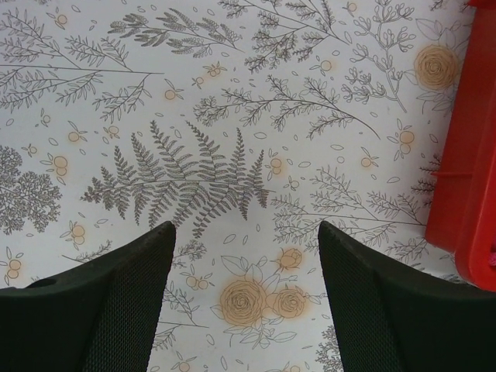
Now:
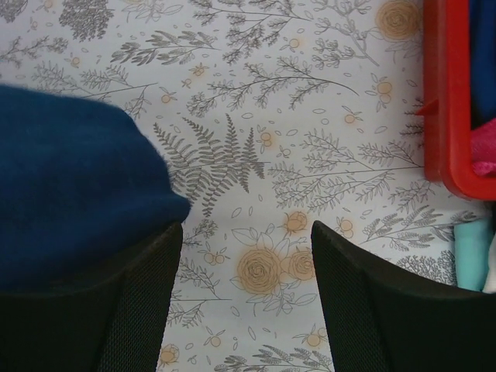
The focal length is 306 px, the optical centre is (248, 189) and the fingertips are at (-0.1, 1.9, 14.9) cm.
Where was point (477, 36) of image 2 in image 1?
out of view
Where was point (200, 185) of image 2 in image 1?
[194, 202]
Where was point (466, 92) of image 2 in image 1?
out of view
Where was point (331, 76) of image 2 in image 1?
[357, 112]
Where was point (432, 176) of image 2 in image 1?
[433, 240]
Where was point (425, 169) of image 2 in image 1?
[427, 229]
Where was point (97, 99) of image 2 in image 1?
[84, 75]
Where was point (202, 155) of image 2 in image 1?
[201, 169]
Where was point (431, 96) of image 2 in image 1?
[452, 160]
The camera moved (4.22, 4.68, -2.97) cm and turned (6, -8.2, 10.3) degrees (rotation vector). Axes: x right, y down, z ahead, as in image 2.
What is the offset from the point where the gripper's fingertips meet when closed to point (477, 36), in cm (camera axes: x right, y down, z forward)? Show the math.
In image 1: out of view, so can't triangulate
Depth ≈ 21.5 cm
Right of the camera ≈ 16.4 cm
Down from the camera ≈ -10.9 cm
Offset = (right, down, depth) − fingertips = (16.4, -10.9, 21.5) − (-0.1, 1.9, 14.9) = (16.5, -12.8, 6.6) cm
Would the fingertips close on that exact spot? no
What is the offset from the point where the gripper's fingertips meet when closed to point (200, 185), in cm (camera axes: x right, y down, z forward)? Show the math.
In image 1: (194, 202)
Lens distortion: small
Corrected for the turn = (194, 202) rotated by (-6, 8.2, -10.3) degrees = (244, 239)
Shift in y = 239 − 185 = 54 px
Pixels from centre = 239 − 189 = 50 px
Depth = (focal length × move down − pixels from centre × move ahead) ÷ shift = (306 × 4.68 − 50 × (-2.97)) ÷ 54 = (1432.08 − (-148.5)) ÷ 54 = 1580.58 ÷ 54 = 29.3 cm
Right of the camera = (x − centre x) × depth ÷ focal length = (200 − 248) × 29.3 ÷ 306 = -4.6 cm
Down from the camera = (y − centre y) × depth ÷ focal length = (185 − 189) × 29.3 ÷ 306 = -0.4 cm
Offset = (right, down, depth) − fingertips = (-4.6, -0.4, 29.3) − (-0.1, 1.9, 14.9) = (-4.5, -2.3, 14.4) cm
Would the fingertips close on that exact spot? no
